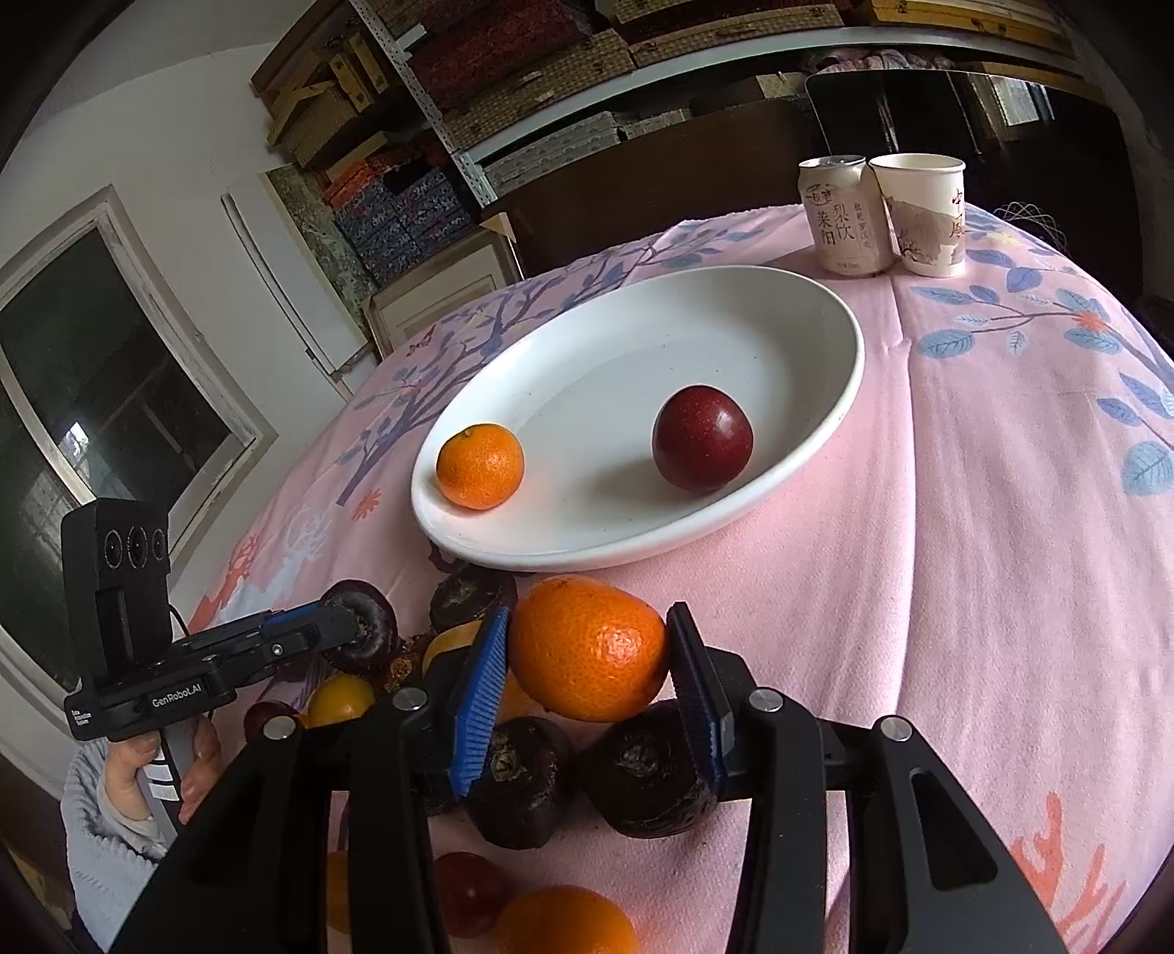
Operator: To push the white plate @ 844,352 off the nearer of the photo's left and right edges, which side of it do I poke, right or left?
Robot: left
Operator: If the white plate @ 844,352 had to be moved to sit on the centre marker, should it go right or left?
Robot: left
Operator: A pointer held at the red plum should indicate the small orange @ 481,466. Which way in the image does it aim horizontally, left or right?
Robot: left
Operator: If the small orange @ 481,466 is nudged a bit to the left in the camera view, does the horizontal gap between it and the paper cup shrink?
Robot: no
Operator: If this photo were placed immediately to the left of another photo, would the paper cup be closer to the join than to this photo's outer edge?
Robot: yes
